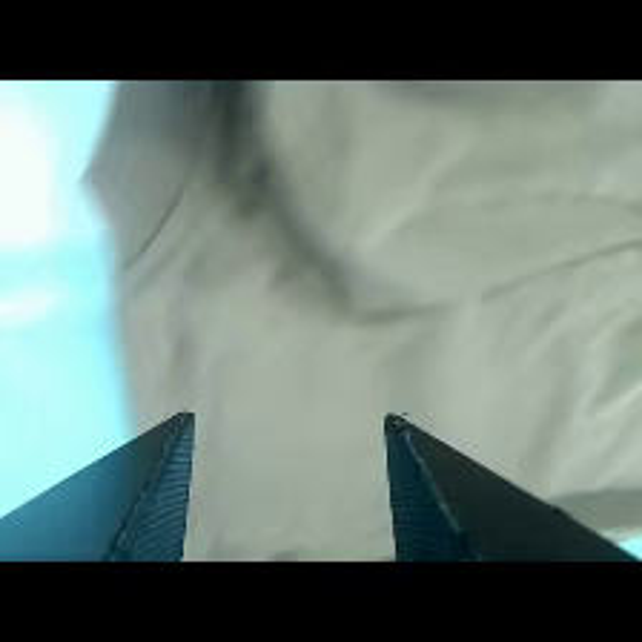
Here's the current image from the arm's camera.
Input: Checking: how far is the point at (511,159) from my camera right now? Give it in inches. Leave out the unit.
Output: 9.6
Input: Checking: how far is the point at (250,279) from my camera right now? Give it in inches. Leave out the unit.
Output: 8.8
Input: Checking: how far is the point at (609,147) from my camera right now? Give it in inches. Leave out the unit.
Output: 10.3
